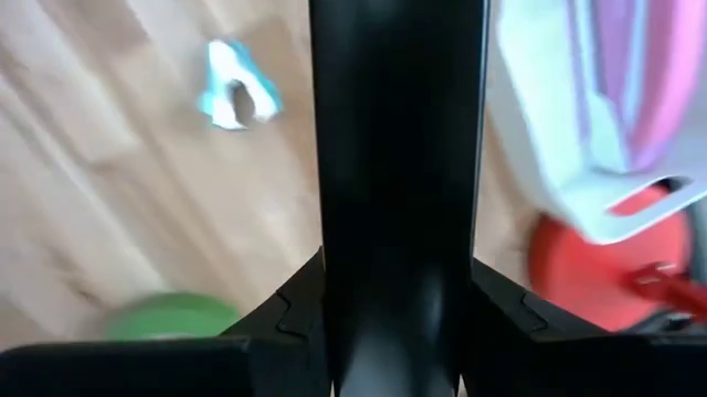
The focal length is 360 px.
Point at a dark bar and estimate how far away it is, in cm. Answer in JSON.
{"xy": [399, 49], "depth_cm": 5.6}
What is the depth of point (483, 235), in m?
0.310
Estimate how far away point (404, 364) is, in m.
0.074
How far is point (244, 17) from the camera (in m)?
0.237
